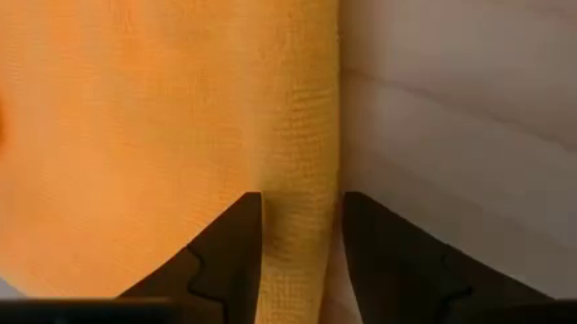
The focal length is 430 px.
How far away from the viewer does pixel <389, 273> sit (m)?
0.080
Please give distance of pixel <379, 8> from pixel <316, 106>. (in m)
0.027
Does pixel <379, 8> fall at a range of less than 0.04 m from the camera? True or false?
false
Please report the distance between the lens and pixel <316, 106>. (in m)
0.105
